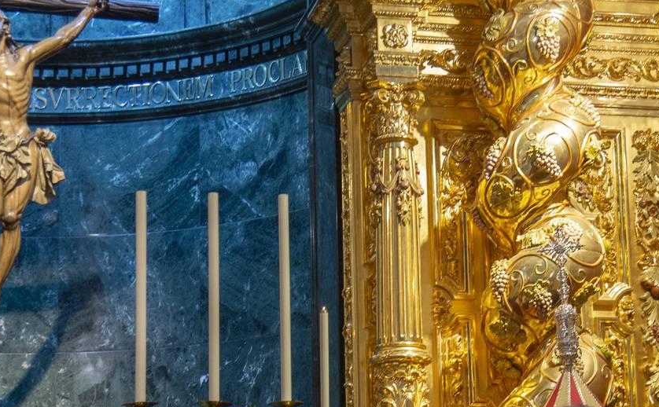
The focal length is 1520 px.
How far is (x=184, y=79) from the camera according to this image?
421 inches

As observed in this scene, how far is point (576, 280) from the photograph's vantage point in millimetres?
7986

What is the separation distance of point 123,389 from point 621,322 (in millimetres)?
3489

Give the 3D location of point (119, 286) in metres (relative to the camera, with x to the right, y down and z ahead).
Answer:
(-1.43, 0.57, 10.46)

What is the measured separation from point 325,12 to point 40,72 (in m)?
2.56

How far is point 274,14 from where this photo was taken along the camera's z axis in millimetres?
10288

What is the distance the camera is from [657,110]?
902 cm

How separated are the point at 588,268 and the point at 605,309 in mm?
706

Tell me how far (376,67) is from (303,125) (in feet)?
5.43

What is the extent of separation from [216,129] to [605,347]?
343 centimetres

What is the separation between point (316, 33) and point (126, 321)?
2443 mm

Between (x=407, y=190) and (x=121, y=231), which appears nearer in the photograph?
(x=407, y=190)

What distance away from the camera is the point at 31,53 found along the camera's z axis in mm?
9126

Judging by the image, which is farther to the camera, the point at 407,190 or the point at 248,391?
the point at 248,391

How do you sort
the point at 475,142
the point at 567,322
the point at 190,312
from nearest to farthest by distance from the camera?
the point at 567,322 → the point at 475,142 → the point at 190,312

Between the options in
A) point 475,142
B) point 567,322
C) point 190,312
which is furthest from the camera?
point 190,312

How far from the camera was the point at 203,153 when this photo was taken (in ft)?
34.9

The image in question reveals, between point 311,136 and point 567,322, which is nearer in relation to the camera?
point 567,322

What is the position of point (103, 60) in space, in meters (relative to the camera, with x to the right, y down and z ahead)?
(-1.57, -1.00, 10.67)

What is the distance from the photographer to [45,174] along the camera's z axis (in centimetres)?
899

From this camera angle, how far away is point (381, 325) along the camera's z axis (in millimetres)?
8303

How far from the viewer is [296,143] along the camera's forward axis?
33.4ft

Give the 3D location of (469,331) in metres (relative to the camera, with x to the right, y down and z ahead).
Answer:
(0.79, 0.72, 8.52)
